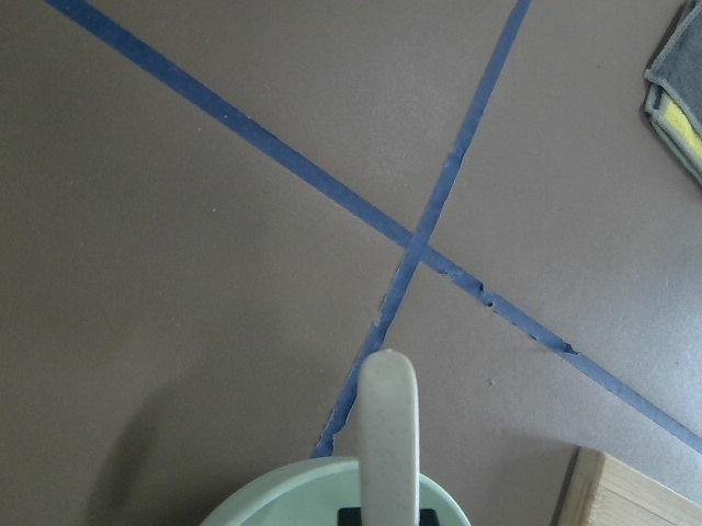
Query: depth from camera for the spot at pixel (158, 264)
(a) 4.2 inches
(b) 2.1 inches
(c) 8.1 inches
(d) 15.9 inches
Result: c
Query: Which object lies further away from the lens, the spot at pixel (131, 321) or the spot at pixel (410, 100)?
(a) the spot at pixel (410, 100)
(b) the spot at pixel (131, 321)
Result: a
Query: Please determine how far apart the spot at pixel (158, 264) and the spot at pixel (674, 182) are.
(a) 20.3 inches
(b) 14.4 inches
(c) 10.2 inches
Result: b
